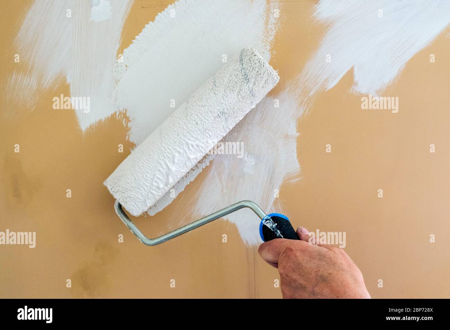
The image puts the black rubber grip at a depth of 330 mm.
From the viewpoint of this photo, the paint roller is 346 mm away.
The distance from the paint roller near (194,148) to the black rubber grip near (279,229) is 107 mm.
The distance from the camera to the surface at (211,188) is 385 mm.
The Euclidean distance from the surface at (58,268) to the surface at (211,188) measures 181 mm.
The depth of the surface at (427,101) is 385 mm.
